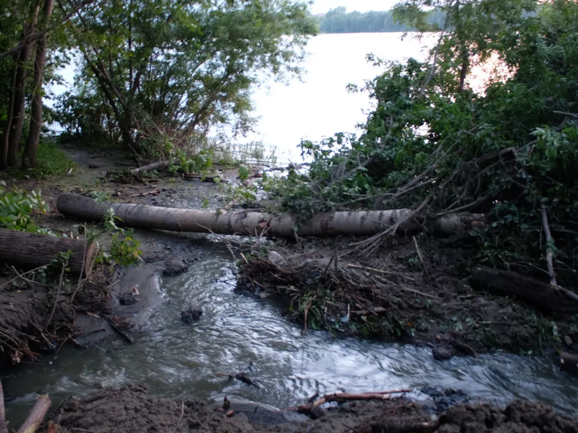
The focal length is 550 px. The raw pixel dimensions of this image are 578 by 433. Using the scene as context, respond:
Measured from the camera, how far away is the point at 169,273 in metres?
7.12

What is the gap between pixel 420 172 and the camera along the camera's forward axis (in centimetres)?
780

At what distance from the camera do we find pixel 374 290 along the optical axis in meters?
6.22

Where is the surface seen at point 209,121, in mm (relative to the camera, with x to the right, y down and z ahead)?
(-2041, -2445, 14188)

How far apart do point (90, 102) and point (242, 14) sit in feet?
14.4

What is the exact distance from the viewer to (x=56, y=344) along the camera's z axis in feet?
17.5

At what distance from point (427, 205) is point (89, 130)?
9720 mm

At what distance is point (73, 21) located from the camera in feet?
33.6

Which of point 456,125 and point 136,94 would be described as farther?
point 136,94

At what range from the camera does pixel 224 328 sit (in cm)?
589

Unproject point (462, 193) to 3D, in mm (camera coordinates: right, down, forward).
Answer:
(2184, -286, 7056)

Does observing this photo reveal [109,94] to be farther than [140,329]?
Yes

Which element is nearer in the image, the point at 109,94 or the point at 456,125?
the point at 456,125

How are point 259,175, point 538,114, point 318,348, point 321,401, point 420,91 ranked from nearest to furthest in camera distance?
point 321,401 < point 318,348 < point 538,114 < point 420,91 < point 259,175

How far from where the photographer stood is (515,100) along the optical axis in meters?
6.70

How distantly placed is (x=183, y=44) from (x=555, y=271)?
9.41 m

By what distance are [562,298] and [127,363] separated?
4.40 metres

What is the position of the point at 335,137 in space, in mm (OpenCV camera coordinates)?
(774, -1318, 9321)

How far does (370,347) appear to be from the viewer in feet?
18.6

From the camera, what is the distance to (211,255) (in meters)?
7.85

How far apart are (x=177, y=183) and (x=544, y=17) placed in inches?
277

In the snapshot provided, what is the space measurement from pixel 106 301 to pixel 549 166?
16.6ft

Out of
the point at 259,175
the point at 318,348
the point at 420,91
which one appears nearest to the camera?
the point at 318,348
